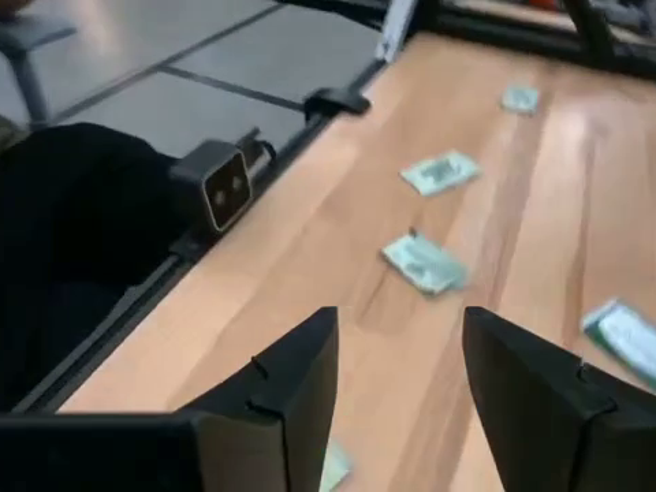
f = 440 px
Input: What depth would a depth sensor at the camera report for point (211, 161)?
(a) 72.5 cm (b) 27.5 cm (c) 44.6 cm
Output: (b)
Input: From where this photo was taken, how far away is point (100, 380)?
(a) 225.1 cm (b) 104.9 cm (c) 48.9 cm (d) 22.8 cm
Output: (d)
Input: how far away is point (481, 38) from the camera in this shot
(a) 83.3 cm (b) 54.4 cm (c) 127.4 cm
Output: (b)
